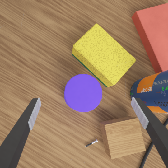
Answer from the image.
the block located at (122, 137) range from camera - 22 cm
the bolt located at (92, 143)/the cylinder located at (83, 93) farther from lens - The bolt
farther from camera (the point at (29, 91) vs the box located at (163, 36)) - The box located at (163, 36)
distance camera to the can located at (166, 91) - 17 cm
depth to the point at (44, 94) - 24 cm
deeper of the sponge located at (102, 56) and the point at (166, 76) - The sponge located at (102, 56)
